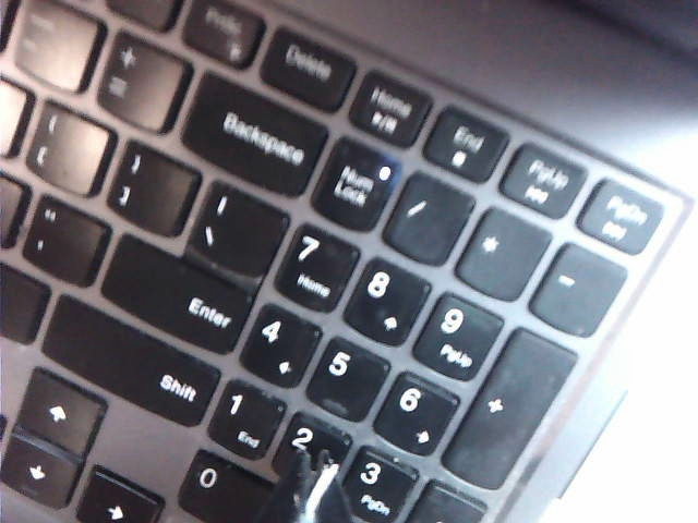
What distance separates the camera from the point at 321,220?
0.314ft

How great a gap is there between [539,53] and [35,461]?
134mm

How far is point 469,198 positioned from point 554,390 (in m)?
0.040

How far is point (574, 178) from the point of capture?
0.088m

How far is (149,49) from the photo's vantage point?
0.309ft

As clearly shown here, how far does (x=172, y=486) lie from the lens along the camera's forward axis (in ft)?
0.363

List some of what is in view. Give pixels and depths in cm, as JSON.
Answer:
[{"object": "laptop", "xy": [510, 409], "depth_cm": 9.7}]

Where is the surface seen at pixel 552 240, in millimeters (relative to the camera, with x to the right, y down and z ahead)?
(36, -4, 91)

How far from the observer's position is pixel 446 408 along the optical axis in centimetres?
9.9

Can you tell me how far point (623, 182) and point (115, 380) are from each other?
0.109 meters

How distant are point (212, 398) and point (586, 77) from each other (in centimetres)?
9.5

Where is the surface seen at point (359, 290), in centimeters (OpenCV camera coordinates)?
(0.1, 0.6, 9.7)

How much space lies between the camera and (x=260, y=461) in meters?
0.107

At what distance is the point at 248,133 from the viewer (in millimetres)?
94

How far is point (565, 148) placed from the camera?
0.089 meters
